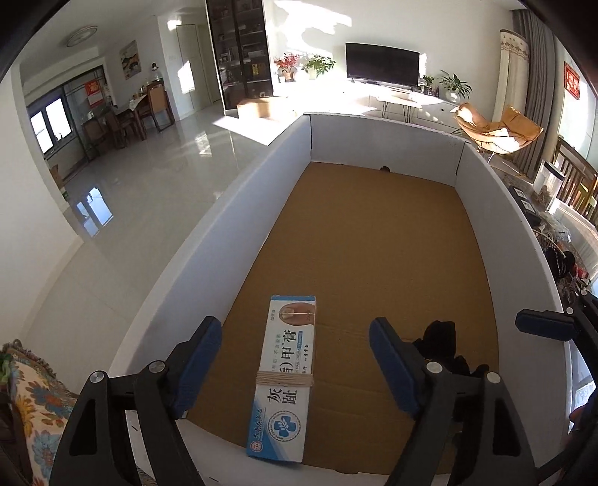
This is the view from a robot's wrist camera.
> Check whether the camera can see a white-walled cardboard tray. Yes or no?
Yes.
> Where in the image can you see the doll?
No doll in this image.
